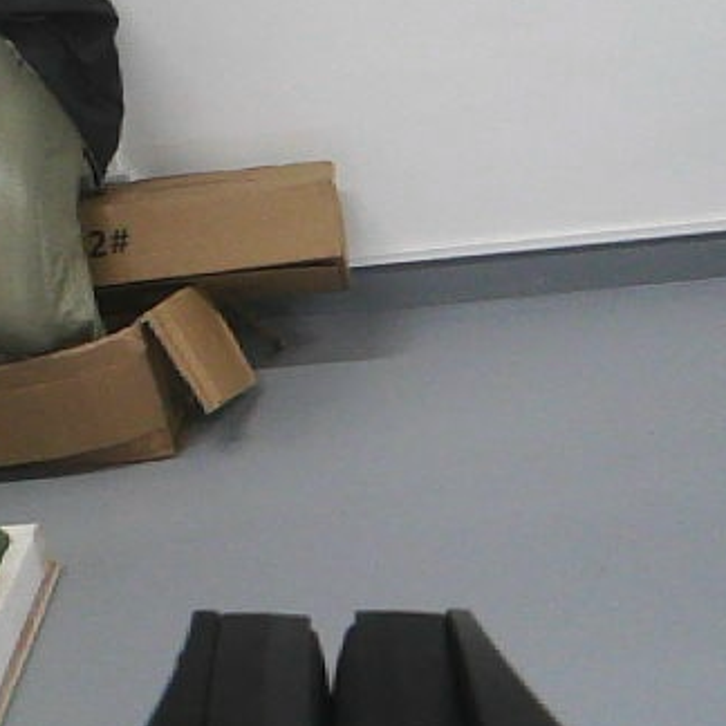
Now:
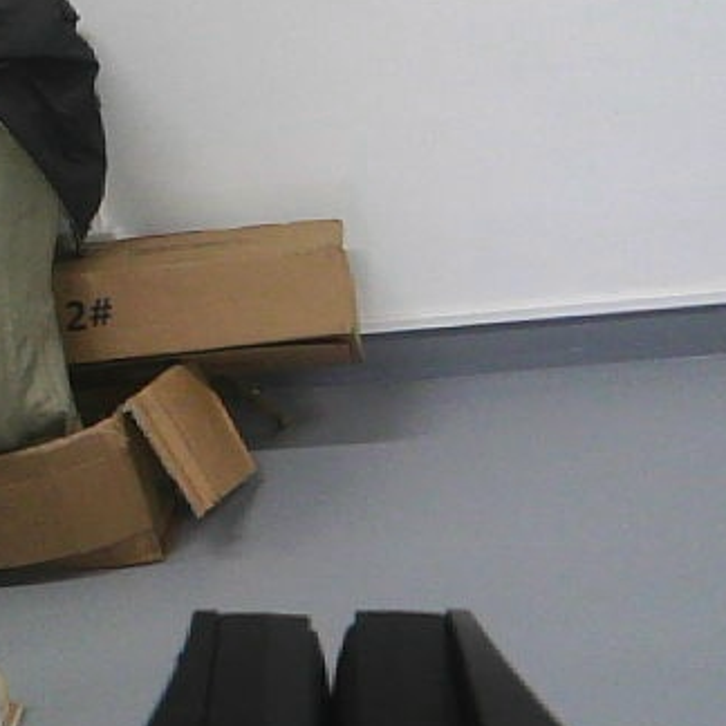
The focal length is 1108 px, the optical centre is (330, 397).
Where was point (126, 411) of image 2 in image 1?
[144, 321]
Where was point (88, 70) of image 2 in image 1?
[109, 24]
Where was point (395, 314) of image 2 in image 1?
[379, 248]
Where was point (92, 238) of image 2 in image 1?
[110, 179]
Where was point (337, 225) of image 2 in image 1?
[328, 165]
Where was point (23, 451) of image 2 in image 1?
[56, 354]
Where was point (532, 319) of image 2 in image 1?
[503, 253]
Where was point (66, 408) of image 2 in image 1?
[93, 318]
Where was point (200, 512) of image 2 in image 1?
[209, 410]
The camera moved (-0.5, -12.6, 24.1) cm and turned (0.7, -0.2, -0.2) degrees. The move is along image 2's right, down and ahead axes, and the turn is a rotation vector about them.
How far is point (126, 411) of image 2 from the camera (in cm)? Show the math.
Match in image 1: (144, 321)
Lens distortion: small
Corrected for the turn = (144, 321) rotated by (-0.7, 0.2, 0.2) degrees = (148, 334)
Disparity in y = 334 - 411 = -77 px
Pixels from centre = 334 - 397 = -63 px
Depth = (focal length * move down - pixels from centre * move ahead) / disparity = (1108 * (-12.6) - (-63) * 24.1) / (-77) = (-13960.8 - (-1518.3)) / (-77) = -12442.5 / (-77) = 161.6 cm
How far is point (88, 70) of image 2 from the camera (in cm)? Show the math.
Match in image 1: (109, 24)
Lens distortion: small
Corrected for the turn = (109, 24) rotated by (-0.7, 0.2, 0.2) degrees = (115, 39)
Disparity in y = 39 - 70 = -31 px
Pixels from centre = 39 - 397 = -358 px
Depth = (focal length * move down - pixels from centre * move ahead) / disparity = (1108 * (-12.6) - (-358) * 24.1) / (-31) = (-13960.8 - (-8627.8)) / (-31) = -5333 / (-31) = 172.0 cm
